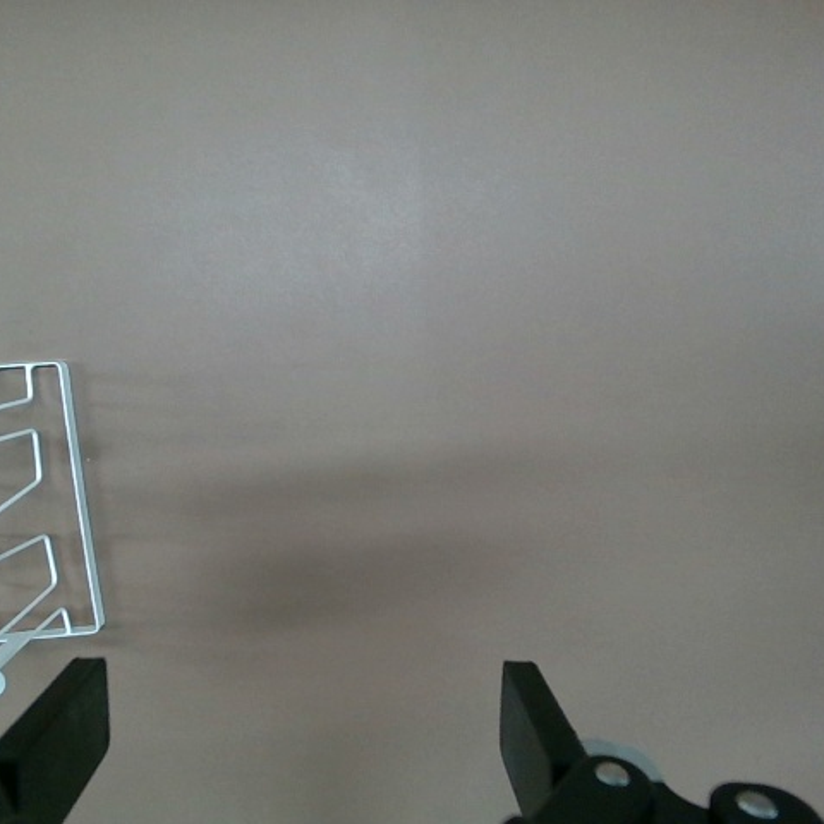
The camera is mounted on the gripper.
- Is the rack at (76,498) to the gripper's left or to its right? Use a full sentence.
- In this image, the rack at (76,498) sits on the gripper's left.
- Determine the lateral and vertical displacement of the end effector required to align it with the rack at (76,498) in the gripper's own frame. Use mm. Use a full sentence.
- The in-plane displacement from the gripper axis to the rack at (76,498) amounts to 213 millimetres left and 35 millimetres down.
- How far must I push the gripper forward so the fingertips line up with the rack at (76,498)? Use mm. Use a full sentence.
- The along-axis distance from the fingertips to the rack at (76,498) works out to 373 millimetres.
